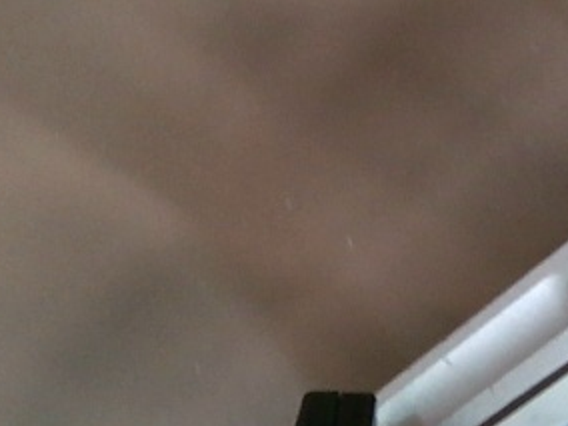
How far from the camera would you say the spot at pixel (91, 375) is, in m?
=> 0.271 m.
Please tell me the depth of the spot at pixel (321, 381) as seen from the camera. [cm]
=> 26.5 cm.
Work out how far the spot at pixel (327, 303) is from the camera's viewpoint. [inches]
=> 9.7 in.
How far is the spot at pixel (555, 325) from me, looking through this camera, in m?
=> 0.154 m.
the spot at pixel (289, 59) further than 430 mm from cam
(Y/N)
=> N.
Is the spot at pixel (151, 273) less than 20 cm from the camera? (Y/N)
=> N.
